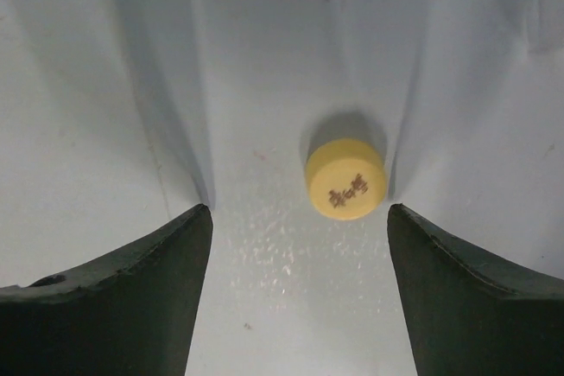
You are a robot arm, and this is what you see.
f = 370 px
Input: I'd like to know the width of the yellow cap.
a) 6 millimeters
b) 13 millimeters
c) 61 millimeters
d) 29 millimeters
Output: d)
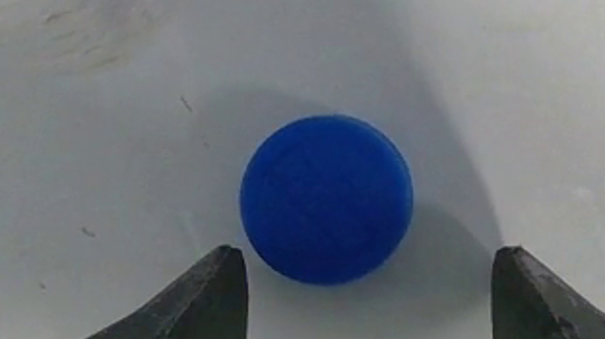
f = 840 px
Input: I'd like to know the width of the blue cap.
a) 44 millimeters
b) 30 millimeters
Output: b)
